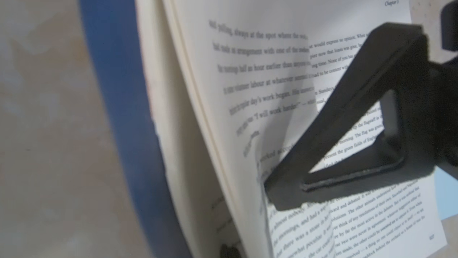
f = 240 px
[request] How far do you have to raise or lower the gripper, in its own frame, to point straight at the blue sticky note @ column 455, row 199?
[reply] Down 3.5 inches
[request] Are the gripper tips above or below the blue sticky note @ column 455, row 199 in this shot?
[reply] Below
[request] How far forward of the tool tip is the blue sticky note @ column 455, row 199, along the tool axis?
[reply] About 4.1 inches
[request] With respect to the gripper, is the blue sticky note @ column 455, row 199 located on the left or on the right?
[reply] Right
